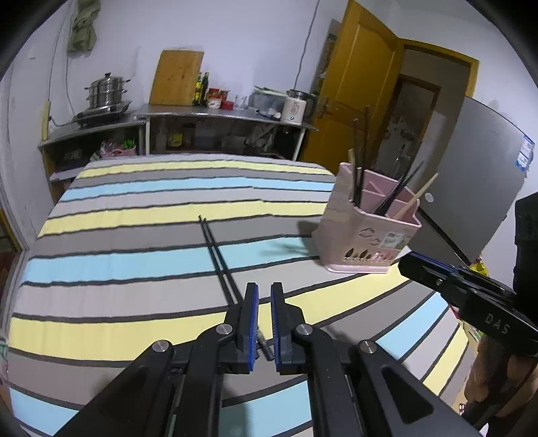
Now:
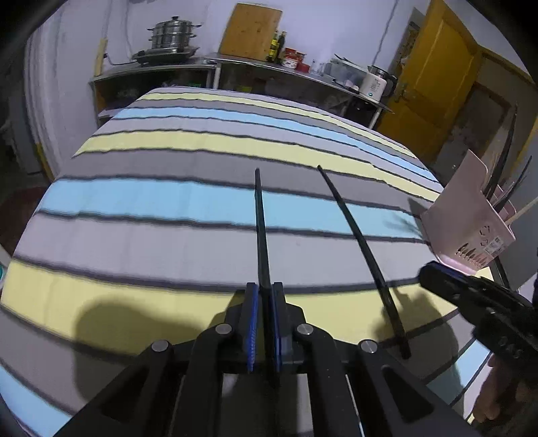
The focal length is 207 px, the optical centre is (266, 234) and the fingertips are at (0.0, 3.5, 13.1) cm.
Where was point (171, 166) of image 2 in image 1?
[101, 242]
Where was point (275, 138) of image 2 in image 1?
[175, 202]
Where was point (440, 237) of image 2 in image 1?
[327, 249]
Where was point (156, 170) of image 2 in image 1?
[92, 247]
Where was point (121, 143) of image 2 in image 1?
[69, 225]
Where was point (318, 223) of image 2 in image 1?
[197, 267]
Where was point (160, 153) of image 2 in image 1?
[94, 233]
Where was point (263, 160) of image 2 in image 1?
[163, 225]
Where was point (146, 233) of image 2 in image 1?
[92, 292]
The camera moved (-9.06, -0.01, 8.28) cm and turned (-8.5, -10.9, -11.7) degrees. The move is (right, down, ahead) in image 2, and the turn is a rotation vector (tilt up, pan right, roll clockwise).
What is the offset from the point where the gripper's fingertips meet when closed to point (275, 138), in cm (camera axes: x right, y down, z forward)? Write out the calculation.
Match in image 1: (175, 202)
Lens distortion: too large to triangulate
Depth by eye ~ 26.8 cm
Right of the camera ~ 1.3 cm
Down from the camera ~ -13.5 cm
Offset = (right, down, depth) - fingertips = (1.3, -13.5, 26.8) - (0.0, 3.5, 13.1) = (1.3, -17.0, 13.7) cm
Between the fingers? no
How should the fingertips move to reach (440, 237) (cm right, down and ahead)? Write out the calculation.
Match in image 1: (327, 249)
Lens distortion: too large to triangulate
Depth by eye ~ 20.9 cm
Right of the camera ~ 23.9 cm
Down from the camera ~ 0.3 cm
Offset = (right, down, depth) - fingertips = (23.9, 0.3, 20.9) - (0.0, 3.5, 13.1) = (23.9, -3.2, 7.8) cm
Between the fingers? no
